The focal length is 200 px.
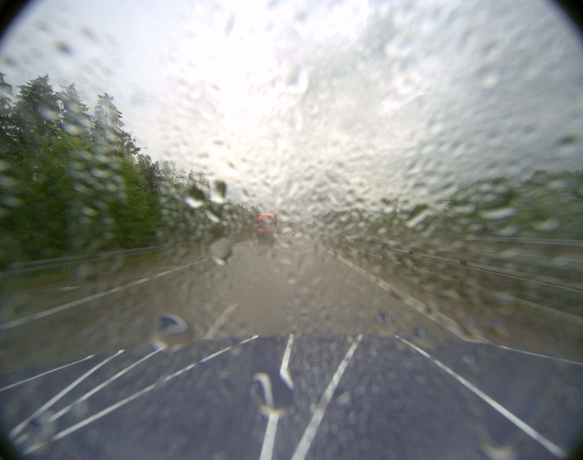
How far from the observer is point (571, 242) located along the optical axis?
14.8 metres

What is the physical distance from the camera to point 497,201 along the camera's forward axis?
66.4 ft

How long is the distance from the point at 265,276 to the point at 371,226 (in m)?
48.3

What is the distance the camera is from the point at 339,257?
462 inches

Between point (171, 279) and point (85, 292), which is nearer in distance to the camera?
point (85, 292)

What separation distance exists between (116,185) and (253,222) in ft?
158

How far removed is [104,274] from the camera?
8.47 m

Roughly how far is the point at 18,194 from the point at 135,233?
5198 mm

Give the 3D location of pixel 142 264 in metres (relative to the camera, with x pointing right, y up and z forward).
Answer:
(-8.35, -1.79, 11.34)

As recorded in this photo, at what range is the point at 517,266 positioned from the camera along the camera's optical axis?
9.06 m

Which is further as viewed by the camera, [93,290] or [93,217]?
[93,217]

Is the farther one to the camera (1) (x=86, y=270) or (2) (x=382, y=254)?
(1) (x=86, y=270)

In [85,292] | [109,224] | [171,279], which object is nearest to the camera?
[85,292]

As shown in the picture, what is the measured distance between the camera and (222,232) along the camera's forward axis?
31979mm

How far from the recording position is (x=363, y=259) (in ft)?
35.8

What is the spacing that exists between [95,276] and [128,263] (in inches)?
139

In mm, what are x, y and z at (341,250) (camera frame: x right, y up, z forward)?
(3735, -1365, 15497)

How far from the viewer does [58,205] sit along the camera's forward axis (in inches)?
357

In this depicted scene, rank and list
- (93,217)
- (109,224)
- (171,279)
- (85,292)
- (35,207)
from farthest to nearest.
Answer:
(109,224)
(93,217)
(35,207)
(171,279)
(85,292)

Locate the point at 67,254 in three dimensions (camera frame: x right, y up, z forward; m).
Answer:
(-10.86, -1.05, 9.86)

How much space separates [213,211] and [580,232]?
33.2 meters

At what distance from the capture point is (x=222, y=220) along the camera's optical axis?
33.6 meters

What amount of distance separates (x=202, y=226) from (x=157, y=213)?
35.3 feet
